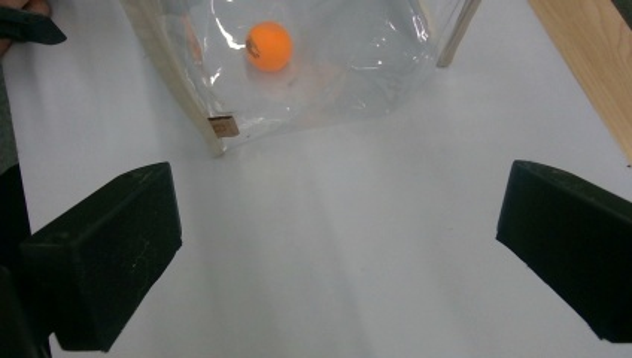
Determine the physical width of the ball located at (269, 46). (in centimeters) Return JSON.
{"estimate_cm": 4.2}
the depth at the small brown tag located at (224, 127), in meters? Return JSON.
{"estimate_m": 0.239}
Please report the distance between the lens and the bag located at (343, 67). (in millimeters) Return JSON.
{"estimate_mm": 298}
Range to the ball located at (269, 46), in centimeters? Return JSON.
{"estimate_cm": 28.0}
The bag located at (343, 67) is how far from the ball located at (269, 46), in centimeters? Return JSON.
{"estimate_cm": 7.0}
